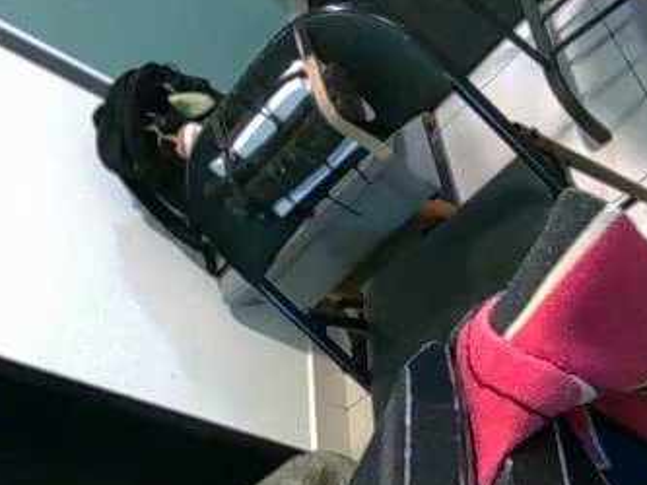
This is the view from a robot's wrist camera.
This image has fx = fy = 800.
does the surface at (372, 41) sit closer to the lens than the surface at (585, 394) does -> no
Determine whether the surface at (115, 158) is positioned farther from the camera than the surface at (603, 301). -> yes
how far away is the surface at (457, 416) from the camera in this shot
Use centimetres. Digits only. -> 7.5
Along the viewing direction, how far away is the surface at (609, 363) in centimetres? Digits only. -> 7.1
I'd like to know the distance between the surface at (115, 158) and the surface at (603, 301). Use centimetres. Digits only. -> 147.2
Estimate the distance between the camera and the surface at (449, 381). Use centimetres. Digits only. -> 8.0
